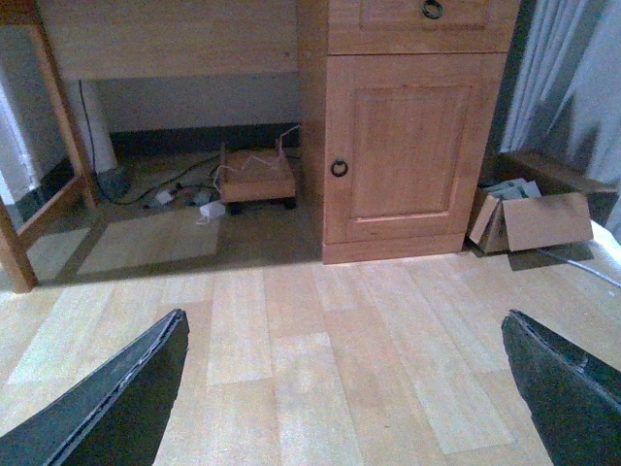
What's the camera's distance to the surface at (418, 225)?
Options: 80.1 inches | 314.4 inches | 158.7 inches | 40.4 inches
40.4 inches
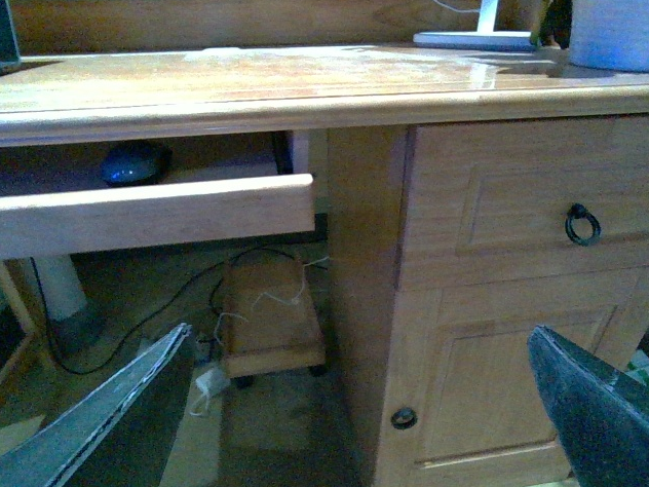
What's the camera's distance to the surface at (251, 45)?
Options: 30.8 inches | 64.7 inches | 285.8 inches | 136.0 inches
30.8 inches
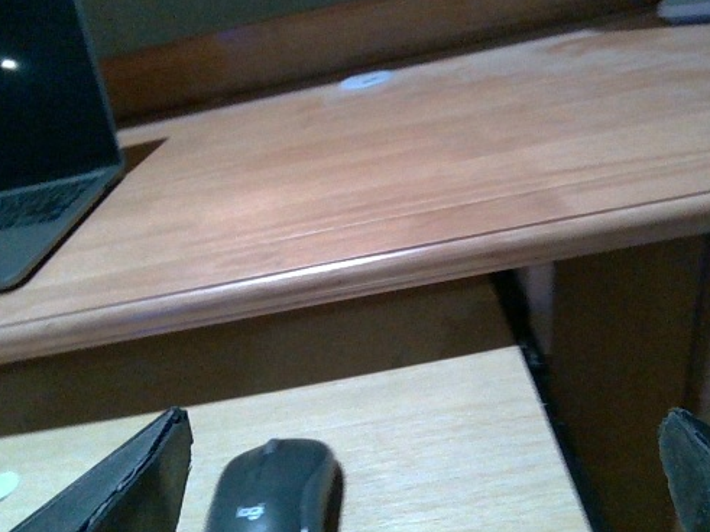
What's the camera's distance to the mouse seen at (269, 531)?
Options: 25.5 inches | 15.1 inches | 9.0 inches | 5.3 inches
9.0 inches
